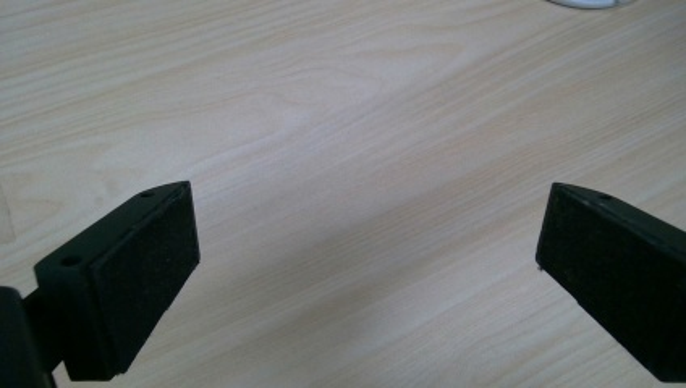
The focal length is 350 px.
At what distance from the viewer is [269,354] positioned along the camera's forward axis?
166 mm

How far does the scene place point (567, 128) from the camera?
212mm

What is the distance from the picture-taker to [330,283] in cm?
17.7

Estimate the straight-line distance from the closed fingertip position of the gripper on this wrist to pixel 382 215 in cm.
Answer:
7.9

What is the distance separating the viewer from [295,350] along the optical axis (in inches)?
6.61

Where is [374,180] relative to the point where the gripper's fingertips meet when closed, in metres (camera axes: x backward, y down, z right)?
(-0.082, -0.010, 0.007)

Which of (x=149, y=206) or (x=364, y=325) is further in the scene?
(x=364, y=325)

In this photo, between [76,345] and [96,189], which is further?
[96,189]

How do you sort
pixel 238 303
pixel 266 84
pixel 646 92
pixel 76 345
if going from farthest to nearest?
1. pixel 646 92
2. pixel 266 84
3. pixel 238 303
4. pixel 76 345

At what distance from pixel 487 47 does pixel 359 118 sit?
0.099 metres

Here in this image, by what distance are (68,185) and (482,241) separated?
219 millimetres

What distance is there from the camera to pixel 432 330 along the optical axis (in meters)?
0.175

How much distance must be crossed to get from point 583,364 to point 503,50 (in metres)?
0.185

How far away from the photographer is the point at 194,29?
208 mm

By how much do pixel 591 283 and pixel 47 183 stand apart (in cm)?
23.1

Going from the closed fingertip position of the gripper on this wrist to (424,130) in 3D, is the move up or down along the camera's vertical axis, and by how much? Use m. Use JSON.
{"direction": "up", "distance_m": 0.039}

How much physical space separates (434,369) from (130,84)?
8.74 inches

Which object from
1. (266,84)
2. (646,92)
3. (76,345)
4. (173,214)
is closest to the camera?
(76,345)

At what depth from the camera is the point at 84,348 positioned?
0.061 metres

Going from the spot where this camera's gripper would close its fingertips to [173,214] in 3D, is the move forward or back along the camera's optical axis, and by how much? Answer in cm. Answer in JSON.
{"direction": "back", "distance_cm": 2.8}

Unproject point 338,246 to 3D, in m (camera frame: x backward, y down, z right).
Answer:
(-0.183, 0.027, -0.002)

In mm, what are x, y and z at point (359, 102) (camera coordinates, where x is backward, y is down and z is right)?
(-205, -53, 10)

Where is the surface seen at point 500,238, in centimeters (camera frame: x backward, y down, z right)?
(-19.1, 2.4, 8.6)

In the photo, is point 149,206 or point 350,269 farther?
point 350,269

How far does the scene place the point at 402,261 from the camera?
0.601ft

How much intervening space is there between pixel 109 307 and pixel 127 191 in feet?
0.457

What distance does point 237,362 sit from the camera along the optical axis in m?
0.164
